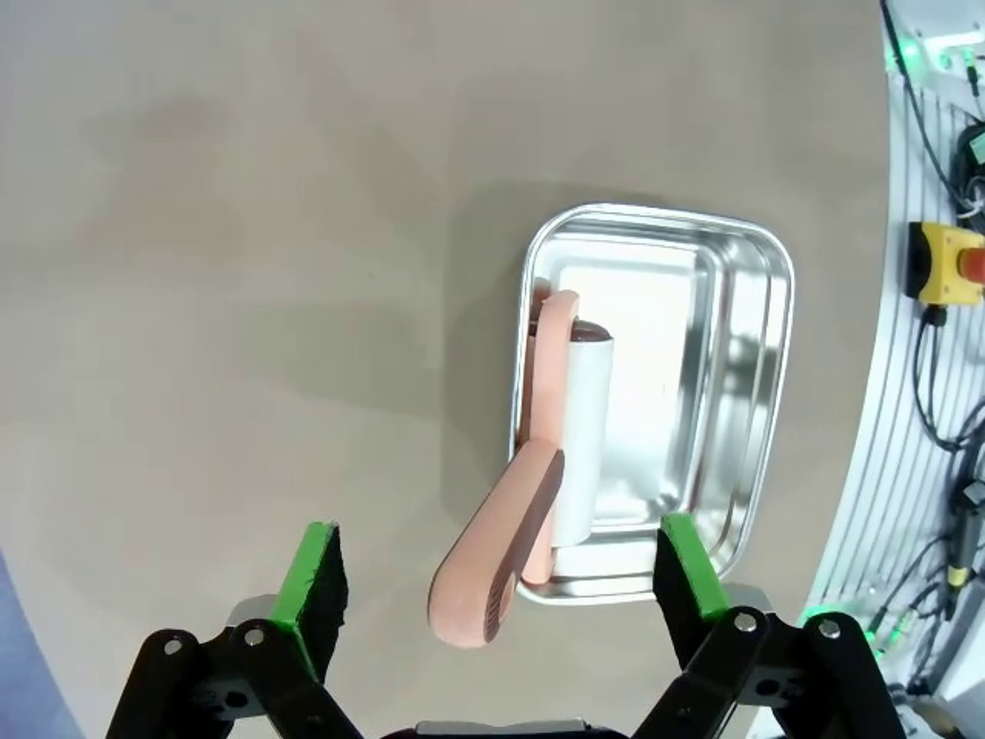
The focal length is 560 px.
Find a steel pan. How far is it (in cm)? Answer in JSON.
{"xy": [725, 399], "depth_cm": 28.0}
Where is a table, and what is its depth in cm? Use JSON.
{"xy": [233, 308], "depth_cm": 25.8}
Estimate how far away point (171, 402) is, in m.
0.266
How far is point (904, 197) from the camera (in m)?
0.436
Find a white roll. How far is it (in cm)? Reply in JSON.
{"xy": [582, 438], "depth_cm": 24.6}
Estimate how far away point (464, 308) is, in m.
0.271
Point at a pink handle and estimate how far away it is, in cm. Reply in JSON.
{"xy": [493, 570], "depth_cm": 13.6}
